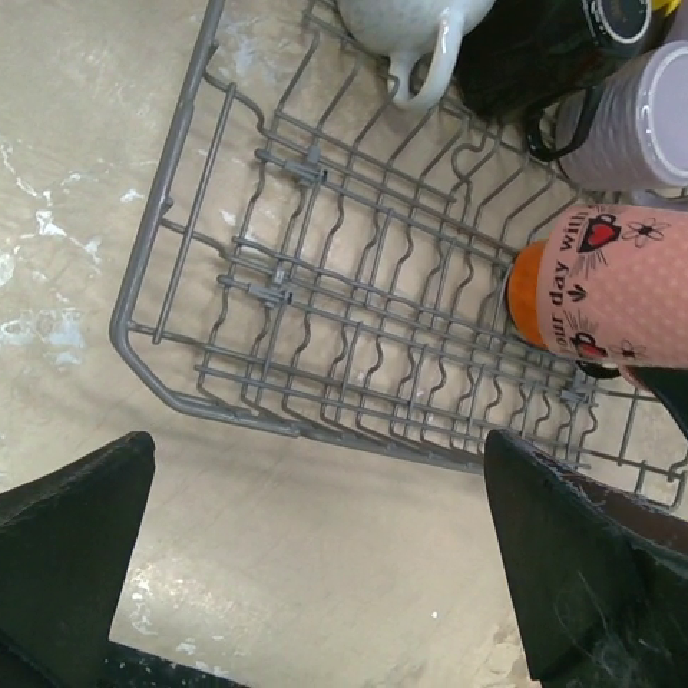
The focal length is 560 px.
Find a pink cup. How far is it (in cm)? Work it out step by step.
Pixel: (655, 287)
Edge pixels: (667, 366), (674, 211)
Apparent span = sqrt((674 - 667)^2 + (366 - 211)^2) = 155 px
Real span ≈ 6.0 cm
Distance = focal length * real span / apparent span = 560 * 6.0 / 155 = 21.7 cm
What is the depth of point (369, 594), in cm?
42.4
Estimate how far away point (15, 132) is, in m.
0.30
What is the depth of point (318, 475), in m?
0.40
